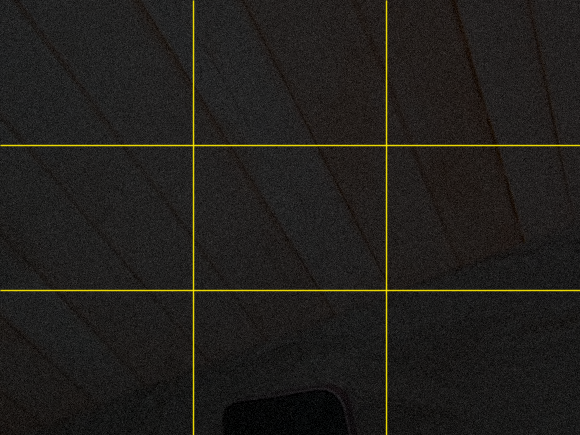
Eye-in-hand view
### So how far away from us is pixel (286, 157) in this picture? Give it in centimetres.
About 51.1 cm.

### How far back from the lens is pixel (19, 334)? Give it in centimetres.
About 64.0 cm.

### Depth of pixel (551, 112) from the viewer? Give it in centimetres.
About 45.7 cm.

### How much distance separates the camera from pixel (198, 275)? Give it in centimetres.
About 58.2 cm.

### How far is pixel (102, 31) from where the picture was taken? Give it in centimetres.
About 48.1 cm.

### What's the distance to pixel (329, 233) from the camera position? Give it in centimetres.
About 54.2 cm.

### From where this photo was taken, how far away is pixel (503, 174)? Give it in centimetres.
About 48.9 cm.

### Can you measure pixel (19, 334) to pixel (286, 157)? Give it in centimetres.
About 32.8 cm.

